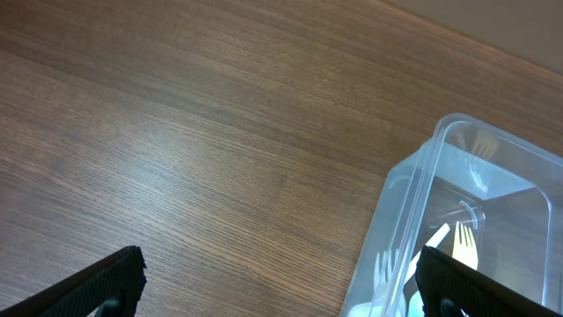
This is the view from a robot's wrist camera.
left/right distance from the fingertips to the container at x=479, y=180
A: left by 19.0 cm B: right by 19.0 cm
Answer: B
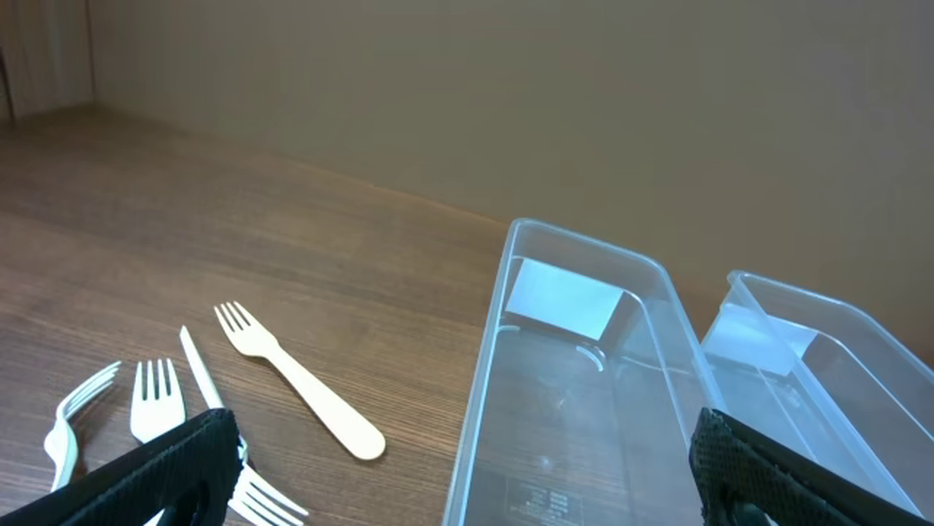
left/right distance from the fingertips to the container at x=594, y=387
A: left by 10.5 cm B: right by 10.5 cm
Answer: B
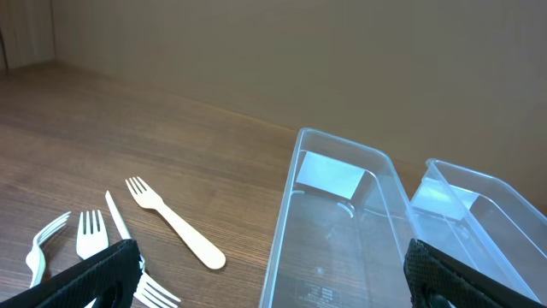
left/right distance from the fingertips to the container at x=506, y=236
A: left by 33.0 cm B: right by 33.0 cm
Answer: B
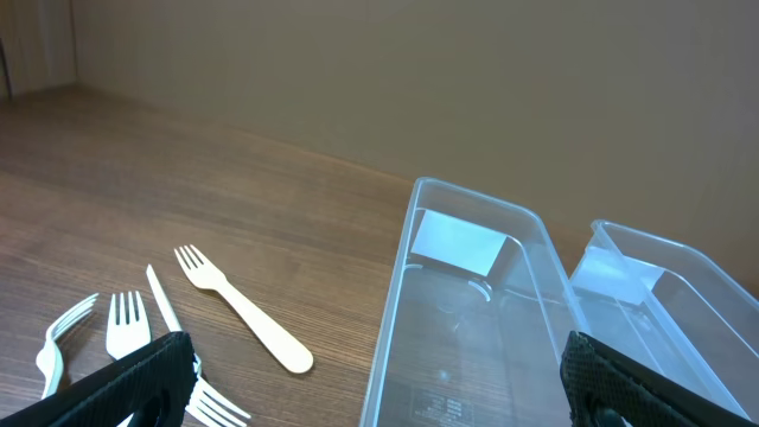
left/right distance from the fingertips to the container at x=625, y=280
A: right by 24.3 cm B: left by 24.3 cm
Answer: A
